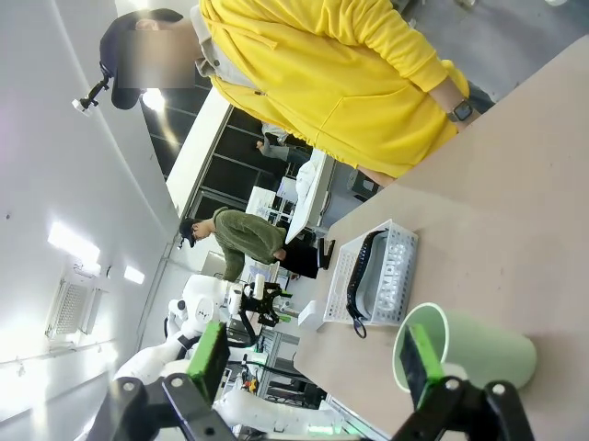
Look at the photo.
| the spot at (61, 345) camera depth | 3.316 m |
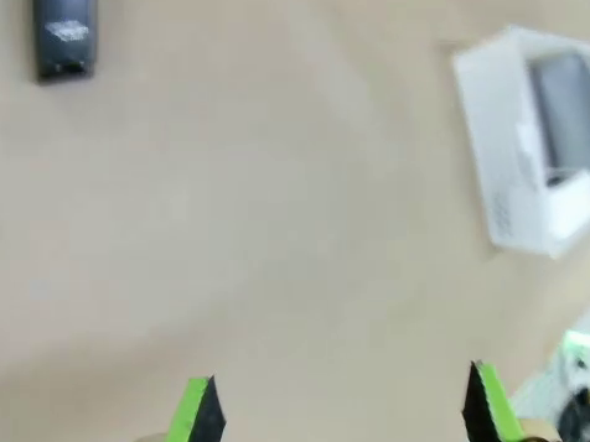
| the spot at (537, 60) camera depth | 0.497 m |
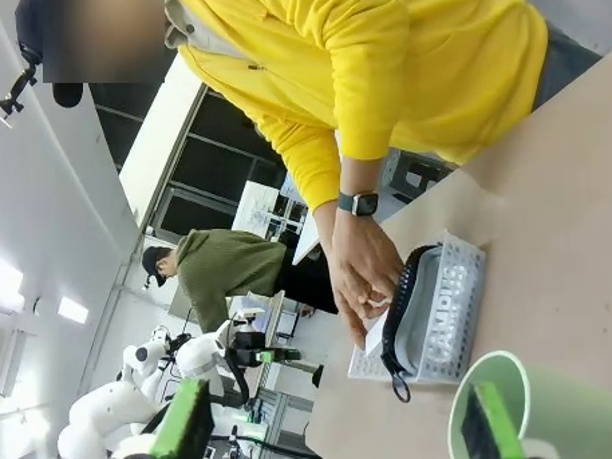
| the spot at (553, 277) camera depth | 0.543 m |
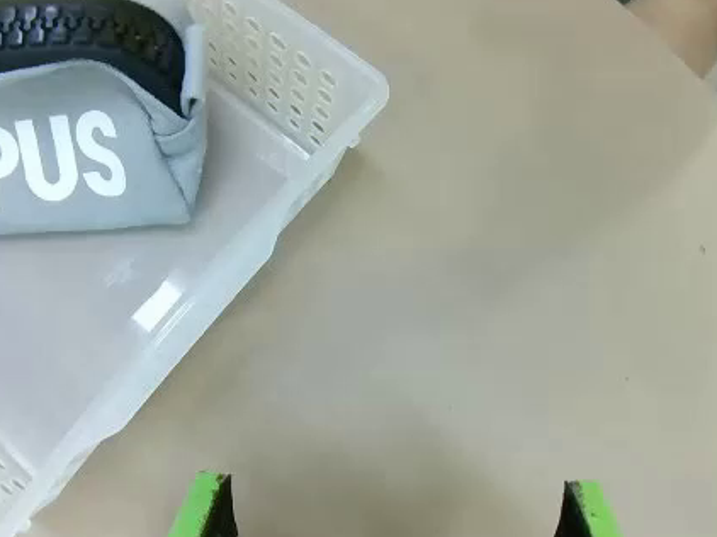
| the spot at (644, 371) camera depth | 0.242 m |
